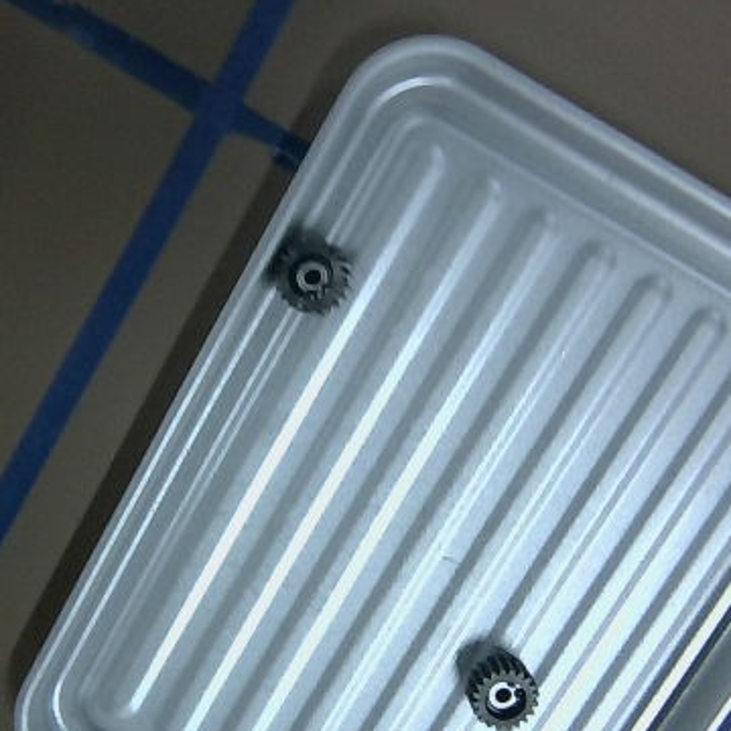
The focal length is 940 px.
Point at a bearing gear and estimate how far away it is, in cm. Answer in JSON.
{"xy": [502, 687], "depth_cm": 30.1}
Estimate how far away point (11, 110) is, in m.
0.274
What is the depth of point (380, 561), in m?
0.301
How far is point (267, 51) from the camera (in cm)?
27.2
